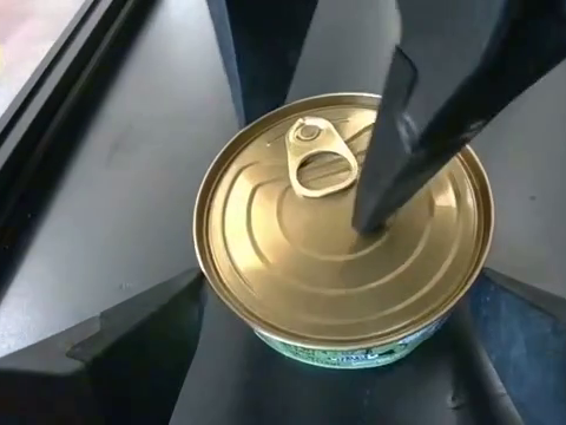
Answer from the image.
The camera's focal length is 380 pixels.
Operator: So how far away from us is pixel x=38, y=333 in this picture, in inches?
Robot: It's roughly 5.6 in from the lens.
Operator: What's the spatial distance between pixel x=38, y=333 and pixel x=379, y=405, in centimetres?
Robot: I get 12.1 cm.
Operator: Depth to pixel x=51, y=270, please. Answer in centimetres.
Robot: Roughly 15.6 cm.
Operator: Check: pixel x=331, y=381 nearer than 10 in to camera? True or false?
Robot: true
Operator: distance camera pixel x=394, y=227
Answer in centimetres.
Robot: Roughly 9.7 cm.
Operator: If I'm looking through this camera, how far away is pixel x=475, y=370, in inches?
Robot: Its depth is about 4.2 in.
